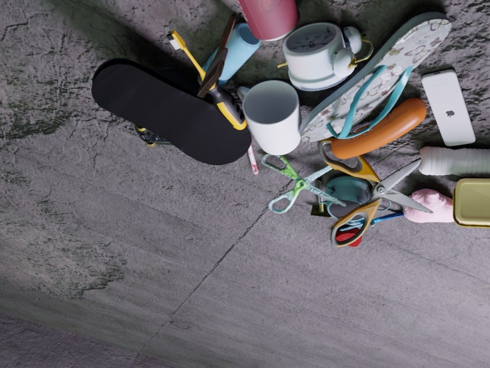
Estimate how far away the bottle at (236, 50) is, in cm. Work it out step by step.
Opposite edges: (248, 26), (206, 72)
True span across the line of sight ≈ 8.6 cm
Apparent span = sqrt((248 - 206)^2 + (72 - 26)^2) = 62 px
Focal length ≈ 490 px
Depth = focal length * true span / apparent span = 490 * 8.6 / 62 = 68.0 cm
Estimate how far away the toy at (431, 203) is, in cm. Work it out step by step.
Opposite edges: (403, 207), (453, 207)
True span across the line of sight ≈ 8.7 cm
Apparent span = 453 - 403 = 50 px
Depth = focal length * true span / apparent span = 490 * 8.7 / 50 = 85.3 cm
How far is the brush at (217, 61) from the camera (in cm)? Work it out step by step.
Opposite edges: (235, 15), (199, 97)
True span across the line of sight ≈ 10.9 cm
Apparent span = sqrt((235 - 199)^2 + (97 - 15)^2) = 90 px
Depth = focal length * true span / apparent span = 490 * 10.9 / 90 = 59.3 cm
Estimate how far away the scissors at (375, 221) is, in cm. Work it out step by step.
Opposite edges: (340, 228), (404, 215)
True span across the line of sight ≈ 12.2 cm
Apparent span = sqrt((404 - 340)^2 + (228 - 215)^2) = 65 px
Depth = focal length * true span / apparent span = 490 * 12.2 / 65 = 92.0 cm
